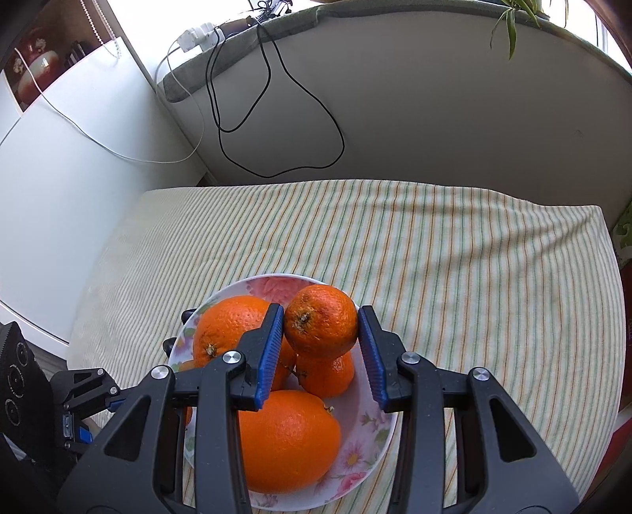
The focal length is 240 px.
Distance of the spot at <316, 283> from the lens, in cm? No need to be exact.
roughly 17 cm

Say the depth of the spot at <298, 453>. (Unit: cm) No need to be exact.
roughly 8 cm

I'd like to know the distance between the spot at <381, 420> and the spot at <215, 199>. (Unit: cm) No need to be exact.
roughly 33 cm

Identify the one closer to the camera: the spot at <446, 316> or the spot at <377, 107>.
the spot at <446, 316>

Find the distance between the spot at <215, 199> and the camera. (Unit: cm) No need to be exact.
roughly 32 cm

